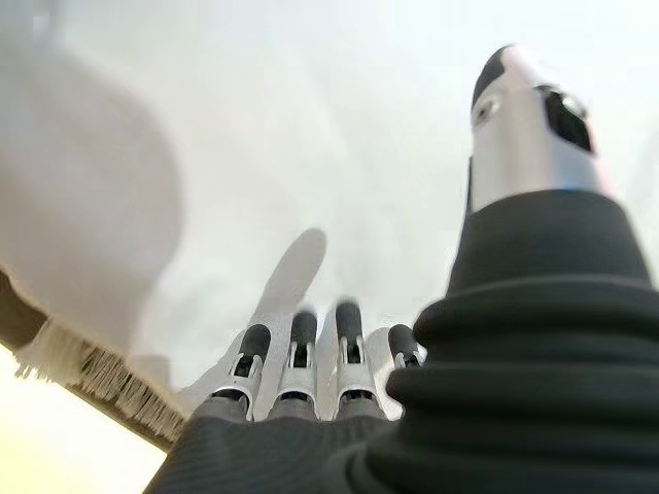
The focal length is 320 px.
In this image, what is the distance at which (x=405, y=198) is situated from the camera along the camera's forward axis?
16.0cm

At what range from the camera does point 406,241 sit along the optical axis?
0.524ft

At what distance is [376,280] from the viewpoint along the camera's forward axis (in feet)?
0.536

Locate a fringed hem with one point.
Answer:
(94,375)
